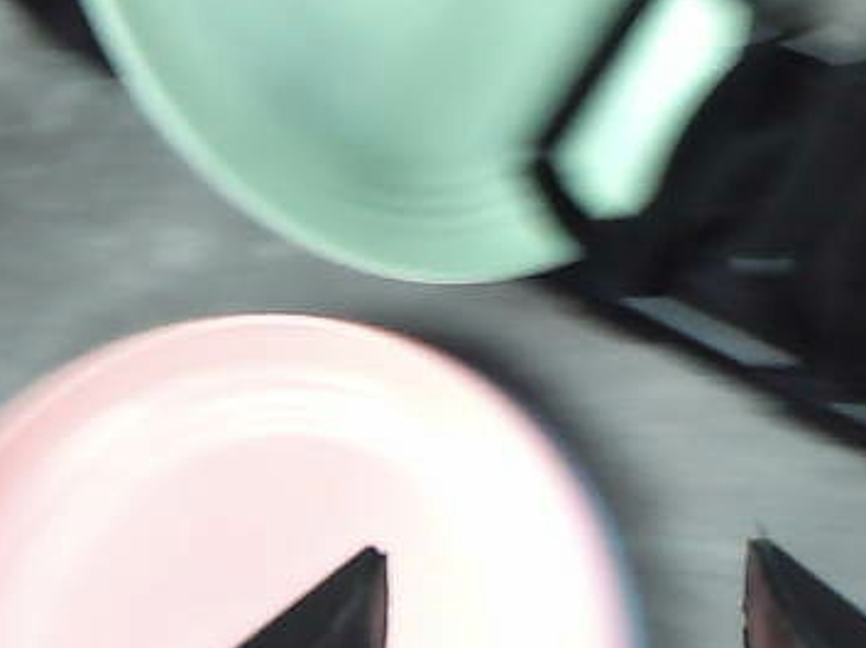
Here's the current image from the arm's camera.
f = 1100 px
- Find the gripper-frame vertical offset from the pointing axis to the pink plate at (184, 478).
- 9.6 centimeters down.
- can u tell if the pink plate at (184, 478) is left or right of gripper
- Left.
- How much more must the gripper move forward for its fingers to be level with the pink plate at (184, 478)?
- 19.3 centimeters.
